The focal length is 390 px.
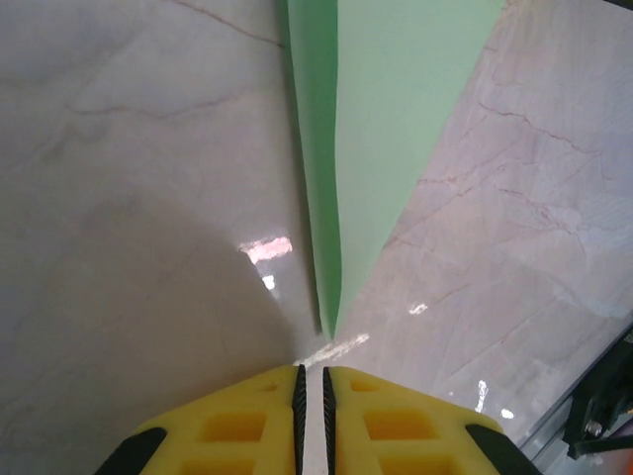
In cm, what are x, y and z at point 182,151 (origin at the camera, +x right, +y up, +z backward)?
(-2.2, 1.5, -6.5)

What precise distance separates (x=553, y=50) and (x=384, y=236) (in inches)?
3.53

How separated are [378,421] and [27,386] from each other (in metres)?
0.059

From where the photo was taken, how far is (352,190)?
90 mm

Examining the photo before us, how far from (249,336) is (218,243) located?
0.024m

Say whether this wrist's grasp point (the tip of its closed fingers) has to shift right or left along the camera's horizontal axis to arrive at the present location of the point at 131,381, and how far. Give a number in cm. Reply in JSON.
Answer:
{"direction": "left", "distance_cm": 3.4}

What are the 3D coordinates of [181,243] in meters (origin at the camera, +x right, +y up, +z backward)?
(-0.023, -0.001, -0.069)

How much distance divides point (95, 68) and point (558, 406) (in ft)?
1.031

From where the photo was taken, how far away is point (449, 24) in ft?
0.312

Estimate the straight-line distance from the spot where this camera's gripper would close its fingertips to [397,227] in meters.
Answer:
0.046

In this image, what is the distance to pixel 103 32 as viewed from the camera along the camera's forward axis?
0.054 meters

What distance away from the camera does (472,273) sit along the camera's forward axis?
13.6cm

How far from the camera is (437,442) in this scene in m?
0.058

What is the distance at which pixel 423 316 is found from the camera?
0.408 ft

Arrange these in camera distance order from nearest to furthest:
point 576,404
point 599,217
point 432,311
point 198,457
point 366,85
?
point 198,457
point 366,85
point 432,311
point 599,217
point 576,404

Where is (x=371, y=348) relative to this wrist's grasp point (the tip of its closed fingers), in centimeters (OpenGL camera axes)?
(1.7, 0.3, -2.0)

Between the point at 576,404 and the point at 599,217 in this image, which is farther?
the point at 576,404

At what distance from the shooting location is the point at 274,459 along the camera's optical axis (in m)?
0.055

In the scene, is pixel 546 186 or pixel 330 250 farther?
pixel 546 186

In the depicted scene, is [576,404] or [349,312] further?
[576,404]

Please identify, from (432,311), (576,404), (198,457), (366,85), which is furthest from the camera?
(576,404)

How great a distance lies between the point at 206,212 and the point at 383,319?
2.52 inches

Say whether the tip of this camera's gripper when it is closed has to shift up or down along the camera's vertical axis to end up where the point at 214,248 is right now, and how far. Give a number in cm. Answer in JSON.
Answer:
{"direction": "up", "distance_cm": 3.3}

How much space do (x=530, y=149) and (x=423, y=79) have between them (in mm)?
64

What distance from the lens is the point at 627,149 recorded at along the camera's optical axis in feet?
0.638

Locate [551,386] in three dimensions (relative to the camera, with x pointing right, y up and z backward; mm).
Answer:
(147, -90, -235)

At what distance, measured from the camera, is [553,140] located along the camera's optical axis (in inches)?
5.65
